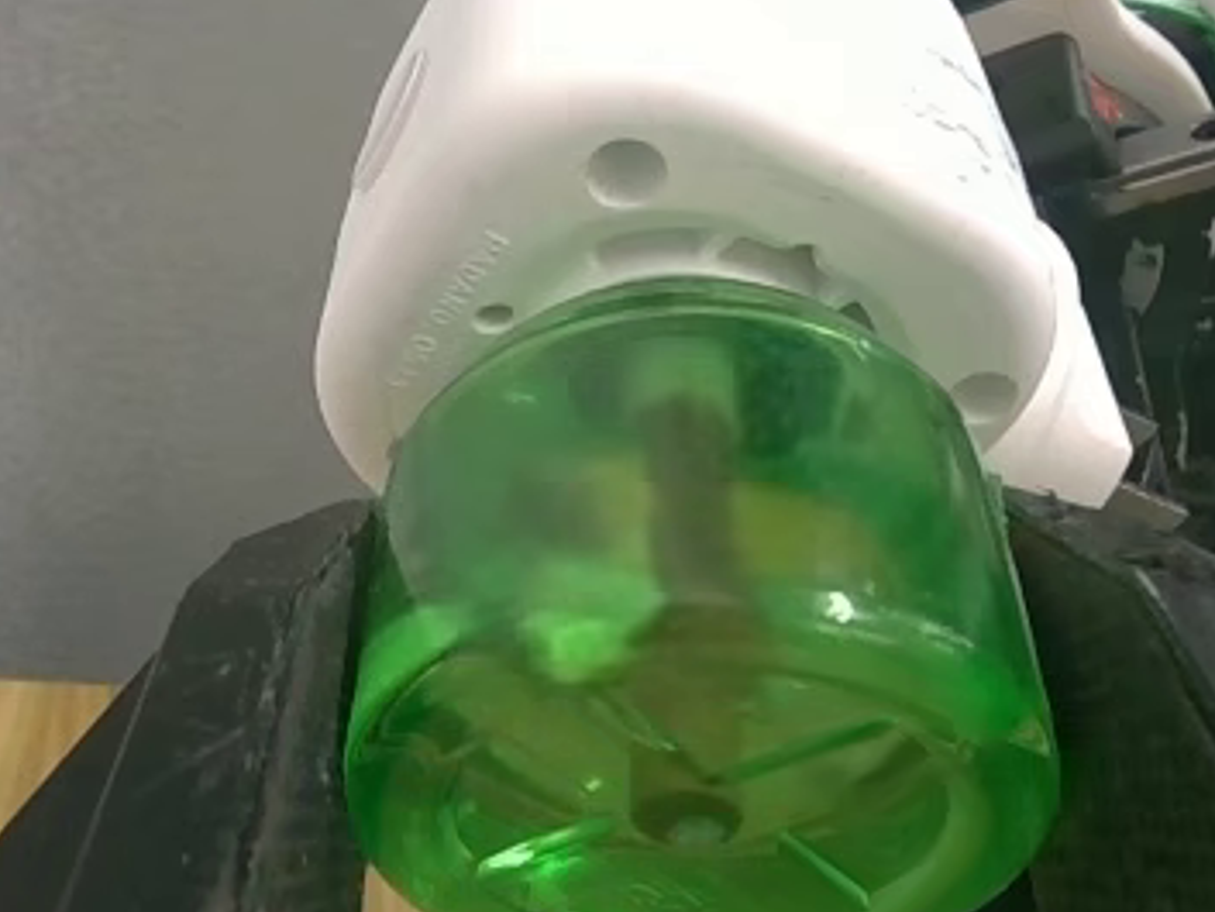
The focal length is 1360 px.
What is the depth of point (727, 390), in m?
0.083
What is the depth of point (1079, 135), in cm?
16.7
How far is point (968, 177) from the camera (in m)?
0.098
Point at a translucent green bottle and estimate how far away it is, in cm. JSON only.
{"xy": [700, 717], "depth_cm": 7.8}
